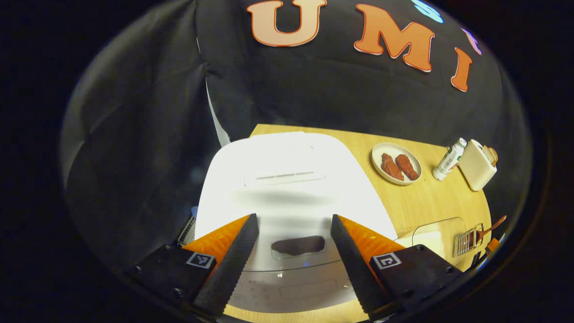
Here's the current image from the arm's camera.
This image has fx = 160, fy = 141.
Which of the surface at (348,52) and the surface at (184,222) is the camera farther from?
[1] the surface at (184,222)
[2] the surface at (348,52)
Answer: [1] the surface at (184,222)
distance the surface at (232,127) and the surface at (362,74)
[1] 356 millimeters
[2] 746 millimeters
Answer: [2] 746 millimeters
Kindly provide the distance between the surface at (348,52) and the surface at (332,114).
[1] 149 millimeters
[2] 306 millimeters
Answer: [2] 306 millimeters
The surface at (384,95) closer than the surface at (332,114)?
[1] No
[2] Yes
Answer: [2] Yes
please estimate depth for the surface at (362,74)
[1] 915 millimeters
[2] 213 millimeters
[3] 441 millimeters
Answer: [3] 441 millimeters
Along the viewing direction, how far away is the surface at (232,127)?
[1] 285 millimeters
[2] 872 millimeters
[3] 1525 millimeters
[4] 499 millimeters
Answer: [2] 872 millimeters
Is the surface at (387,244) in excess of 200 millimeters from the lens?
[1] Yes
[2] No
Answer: [2] No
